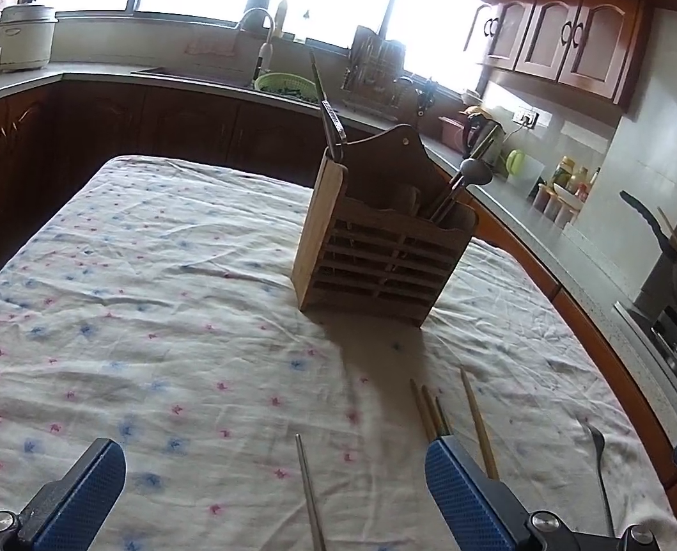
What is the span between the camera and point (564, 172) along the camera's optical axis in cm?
134.3

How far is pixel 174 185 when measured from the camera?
1.703 ft

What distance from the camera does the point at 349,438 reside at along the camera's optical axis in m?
0.26

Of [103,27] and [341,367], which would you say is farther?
[103,27]

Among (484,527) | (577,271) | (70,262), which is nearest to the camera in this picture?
(484,527)

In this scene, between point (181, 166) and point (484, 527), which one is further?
point (181, 166)

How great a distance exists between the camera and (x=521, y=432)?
0.33 metres

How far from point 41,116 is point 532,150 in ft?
6.63

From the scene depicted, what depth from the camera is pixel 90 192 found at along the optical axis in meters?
0.43

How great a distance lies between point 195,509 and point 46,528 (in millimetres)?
148

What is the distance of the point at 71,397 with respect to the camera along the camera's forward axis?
0.657 ft

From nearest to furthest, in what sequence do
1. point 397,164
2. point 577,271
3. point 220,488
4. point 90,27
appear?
point 220,488, point 397,164, point 577,271, point 90,27

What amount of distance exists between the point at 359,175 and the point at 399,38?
6.550ft

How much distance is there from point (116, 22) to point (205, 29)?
474mm

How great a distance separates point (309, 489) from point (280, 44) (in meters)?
1.93

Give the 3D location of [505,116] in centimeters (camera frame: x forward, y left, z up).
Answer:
(186.7, -91.3, 85.9)

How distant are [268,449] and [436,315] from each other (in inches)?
11.13

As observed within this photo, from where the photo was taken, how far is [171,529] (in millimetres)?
161

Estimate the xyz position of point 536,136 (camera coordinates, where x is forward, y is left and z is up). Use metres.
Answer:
(1.614, -0.943, 0.667)

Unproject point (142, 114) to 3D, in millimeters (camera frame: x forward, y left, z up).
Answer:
(1250, 688, 624)

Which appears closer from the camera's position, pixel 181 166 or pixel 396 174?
pixel 396 174

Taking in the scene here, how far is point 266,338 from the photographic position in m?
0.32

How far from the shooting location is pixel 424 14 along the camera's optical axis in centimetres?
184.2
